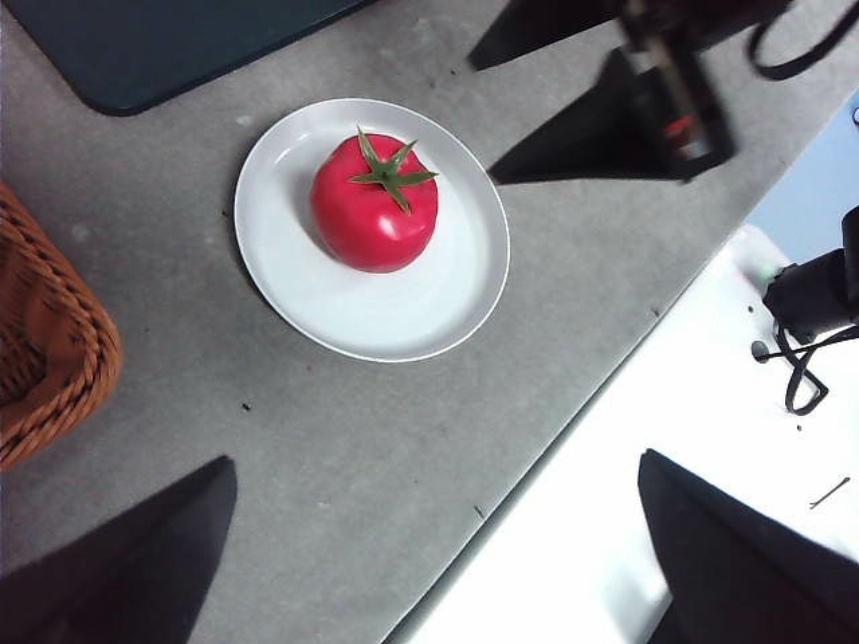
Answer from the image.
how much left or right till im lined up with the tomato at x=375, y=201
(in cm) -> Left: 3.9 centimeters
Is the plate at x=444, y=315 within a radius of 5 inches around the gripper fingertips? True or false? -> False
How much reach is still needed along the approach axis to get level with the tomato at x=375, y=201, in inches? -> 10.0 inches
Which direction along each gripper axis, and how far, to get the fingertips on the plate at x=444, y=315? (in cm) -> Right: 0.2 centimeters, down: 7.1 centimeters, forward: 28.8 centimeters
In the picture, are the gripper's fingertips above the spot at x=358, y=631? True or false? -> True
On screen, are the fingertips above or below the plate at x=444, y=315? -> Below
